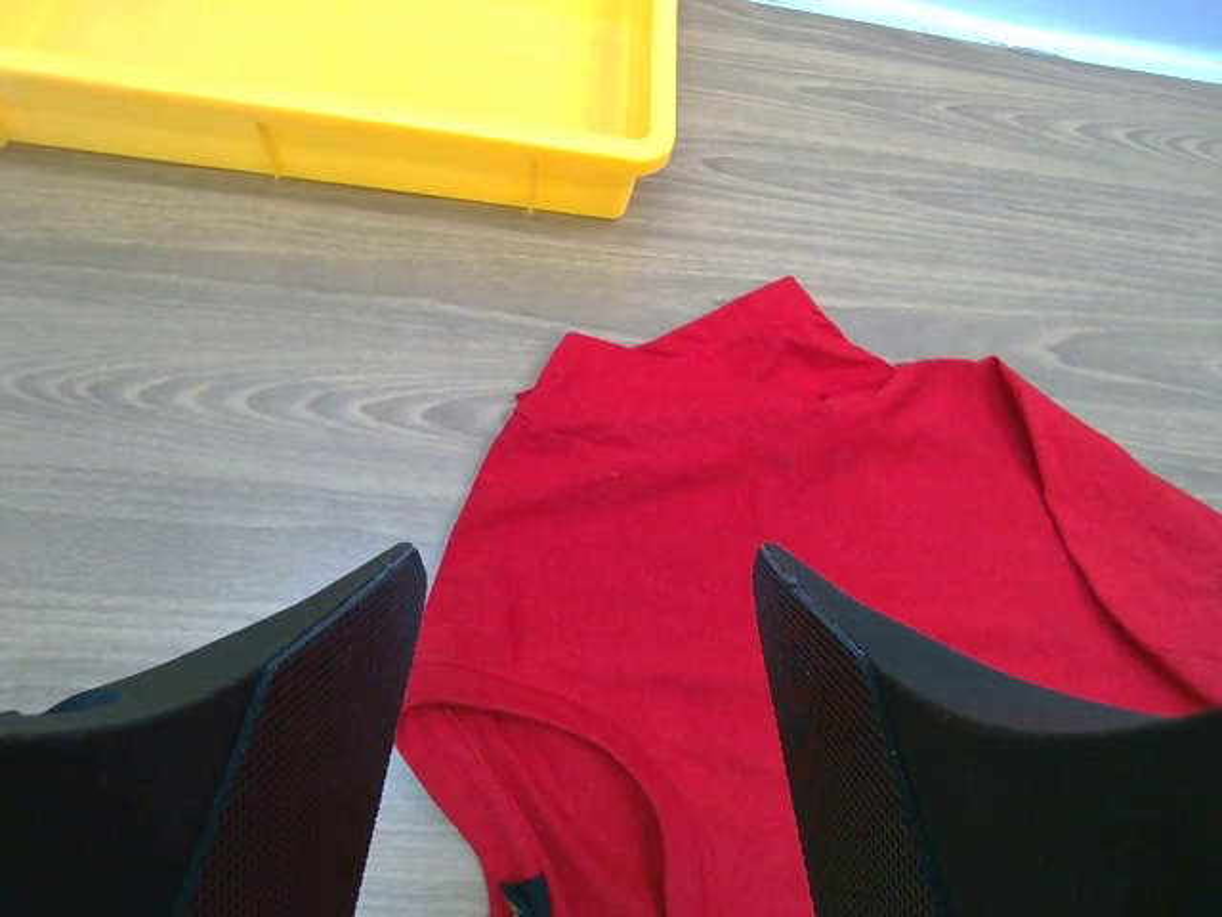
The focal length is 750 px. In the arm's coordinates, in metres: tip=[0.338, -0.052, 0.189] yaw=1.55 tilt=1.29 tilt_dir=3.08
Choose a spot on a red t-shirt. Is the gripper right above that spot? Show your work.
Red t-shirt: at (587, 725)
Where the gripper would land: (536, 679)
Error right in the image ~ 0.020 m
Error up in the image ~ -0.018 m
Image right, in the arm's axes = (cos(yaw), sin(yaw)) = (cos(1.55), sin(1.55)) = (0.021, 1.000)
Image up, in the arm's axes = (-sin(yaw), cos(yaw)) = (-1.000, 0.021)
Move = error right * image right + error up * image up = 0.020 * (0.021, 1.000) + (-0.018) * (-1.000, 0.021) = (0.018, 0.020) m
Goal = tip + move = (0.338, -0.052) + (0.018, 0.020) = (0.356, -0.032) m
Distance to move = sqrt(0.018**2 + 0.020**2) = 0.027 m
Lined up (within 0.02 m)? 0.027 >= 0.02, so no
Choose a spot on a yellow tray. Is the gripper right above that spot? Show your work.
Yellow tray: at (524, 104)
Where the gripper would land: (536, 679)
Error right in the image ~ -0.020 m
Error up in the image ~ 0.311 m
Image right, in the arm's axes = (cos(yaw), sin(yaw)) = (cos(1.55), sin(1.55)) = (0.021, 1.000)
Image up, in the arm's axes = (-sin(yaw), cos(yaw)) = (-1.000, 0.021)
Move = error right * image right + error up * image up = -0.020 * (0.021, 1.000) + 0.311 * (-1.000, 0.021) = (-0.311, -0.013) m
Goal = tip + move = (0.338, -0.052) + (-0.311, -0.013) = (0.027, -0.065) m
Distance to move = sqrt((-0.311)**2 + (-0.013)**2) = 0.311 m
Lined up (within 0.02 m)? 0.311 >= 0.02, so no
